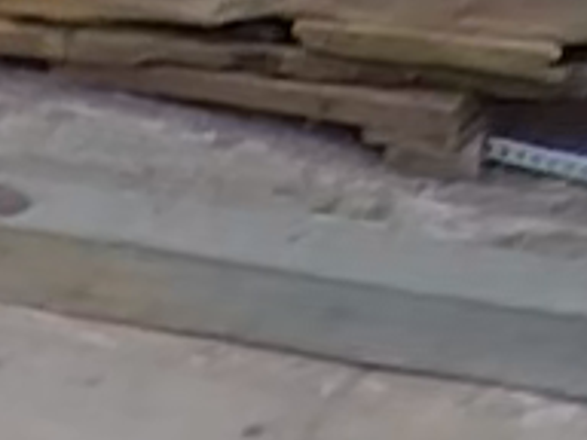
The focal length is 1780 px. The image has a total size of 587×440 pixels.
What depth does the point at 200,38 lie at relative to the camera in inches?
72.11

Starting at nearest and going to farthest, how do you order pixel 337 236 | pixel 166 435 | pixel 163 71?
1. pixel 166 435
2. pixel 337 236
3. pixel 163 71

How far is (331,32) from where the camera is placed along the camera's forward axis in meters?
1.76

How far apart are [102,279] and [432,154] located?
1.284 feet

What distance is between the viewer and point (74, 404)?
1.48 meters

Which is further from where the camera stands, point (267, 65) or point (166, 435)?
point (267, 65)

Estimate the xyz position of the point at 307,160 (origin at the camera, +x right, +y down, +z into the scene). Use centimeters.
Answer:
(1.4, -6.0, 180.0)

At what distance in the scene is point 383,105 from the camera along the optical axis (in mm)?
1766

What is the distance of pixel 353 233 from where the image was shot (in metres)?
1.67

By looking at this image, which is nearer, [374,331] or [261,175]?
[374,331]

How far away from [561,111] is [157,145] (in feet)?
1.38

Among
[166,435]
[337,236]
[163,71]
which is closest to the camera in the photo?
[166,435]

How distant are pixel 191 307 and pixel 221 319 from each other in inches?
1.17

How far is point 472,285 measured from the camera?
4.908 ft

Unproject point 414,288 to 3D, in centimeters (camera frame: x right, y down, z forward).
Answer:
(10.1, 5.8, 148.7)

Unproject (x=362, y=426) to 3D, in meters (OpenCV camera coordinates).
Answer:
(0.057, 0.171, 1.467)

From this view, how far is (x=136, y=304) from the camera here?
1568 millimetres

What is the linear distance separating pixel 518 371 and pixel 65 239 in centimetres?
40.7

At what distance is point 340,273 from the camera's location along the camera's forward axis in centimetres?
152.4

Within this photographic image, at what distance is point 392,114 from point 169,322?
0.35 m

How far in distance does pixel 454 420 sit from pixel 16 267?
0.41m

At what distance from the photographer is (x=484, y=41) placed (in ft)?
5.57
